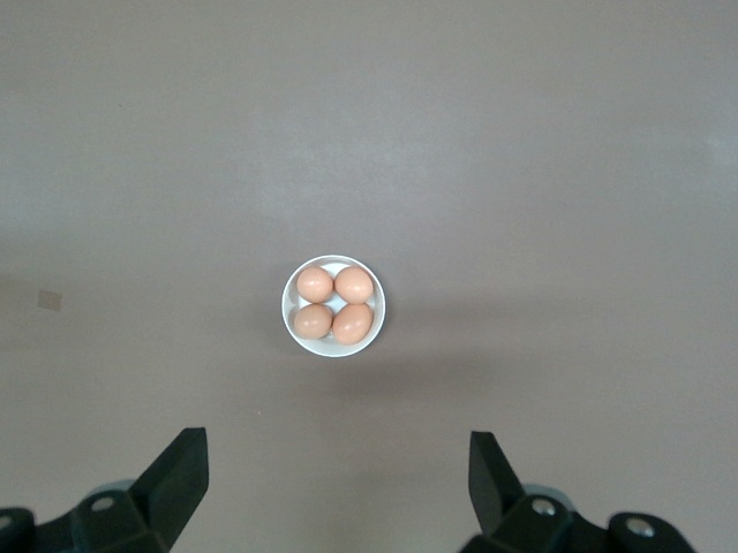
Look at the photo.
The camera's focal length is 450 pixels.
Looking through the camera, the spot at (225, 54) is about 52 cm away.
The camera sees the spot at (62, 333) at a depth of 57 cm.
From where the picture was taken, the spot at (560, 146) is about 53 cm away.
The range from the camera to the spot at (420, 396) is 57 cm.
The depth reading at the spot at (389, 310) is 56 cm.
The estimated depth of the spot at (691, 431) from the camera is 57 cm.
